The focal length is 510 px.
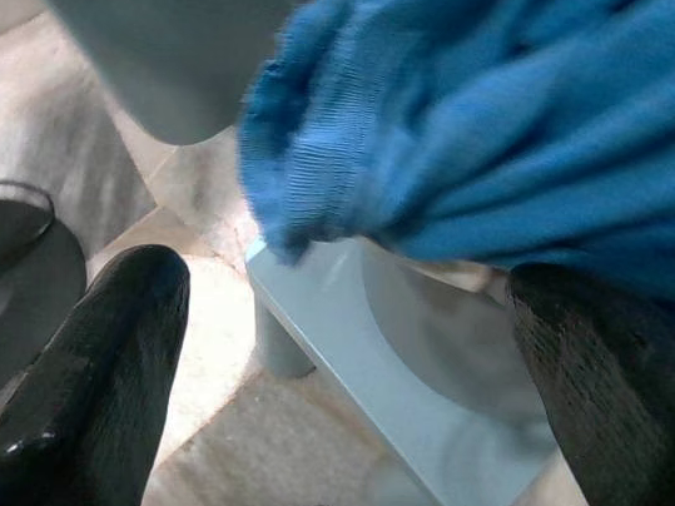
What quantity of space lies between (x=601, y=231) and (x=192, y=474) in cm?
65.9

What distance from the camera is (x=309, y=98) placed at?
0.090 meters

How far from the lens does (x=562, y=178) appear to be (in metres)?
0.086

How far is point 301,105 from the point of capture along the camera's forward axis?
0.093 metres

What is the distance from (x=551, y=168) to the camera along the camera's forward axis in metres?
0.084

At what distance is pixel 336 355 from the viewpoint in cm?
44.5

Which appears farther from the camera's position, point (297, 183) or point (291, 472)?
point (291, 472)

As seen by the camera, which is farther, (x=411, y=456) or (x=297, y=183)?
(x=411, y=456)

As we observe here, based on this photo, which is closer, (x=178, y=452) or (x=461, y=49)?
(x=461, y=49)

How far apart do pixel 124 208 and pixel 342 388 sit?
1.774ft

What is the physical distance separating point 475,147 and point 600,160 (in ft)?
0.067

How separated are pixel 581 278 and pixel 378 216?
36mm

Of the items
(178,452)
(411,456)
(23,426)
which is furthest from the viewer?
(178,452)

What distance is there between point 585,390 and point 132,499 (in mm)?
69

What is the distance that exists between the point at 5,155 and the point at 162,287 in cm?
94.6

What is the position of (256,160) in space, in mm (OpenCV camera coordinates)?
(-16, -18, 96)

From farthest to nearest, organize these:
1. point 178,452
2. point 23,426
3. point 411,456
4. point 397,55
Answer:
1. point 178,452
2. point 411,456
3. point 397,55
4. point 23,426

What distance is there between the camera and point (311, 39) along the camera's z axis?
0.089 metres

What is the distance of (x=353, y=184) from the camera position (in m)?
0.084

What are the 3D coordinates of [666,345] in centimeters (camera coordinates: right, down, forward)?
(4.4, 1.2, 6.8)

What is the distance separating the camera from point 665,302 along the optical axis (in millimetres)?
90

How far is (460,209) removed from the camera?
91 millimetres

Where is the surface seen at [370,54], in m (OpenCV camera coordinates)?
(0.005, -0.032, 0.081)
